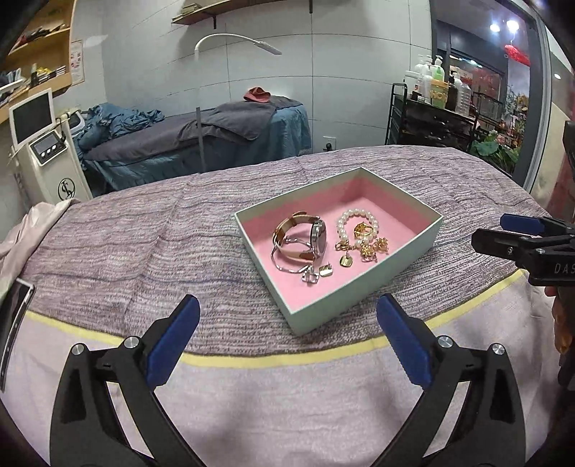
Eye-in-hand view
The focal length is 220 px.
### Is the surface at x=276, y=63 farther from the camera than the surface at x=238, y=145, or is it the other way around?
The surface at x=276, y=63, I'd say.

### Which lies at the greater depth: the surface at x=232, y=368 or the surface at x=318, y=71?
The surface at x=318, y=71 is farther.

### Okay, the surface at x=164, y=84 versus the surface at x=200, y=366: which one's closer to the camera?
Pretty sure it's the surface at x=200, y=366.

### Estimate the distance from the camera to the surface at x=385, y=371. I need it in inches.
It's about 6 inches away.

### How far do you reckon the surface at x=164, y=84 is from the surface at x=232, y=368, in inches?
They're about 81 inches apart.

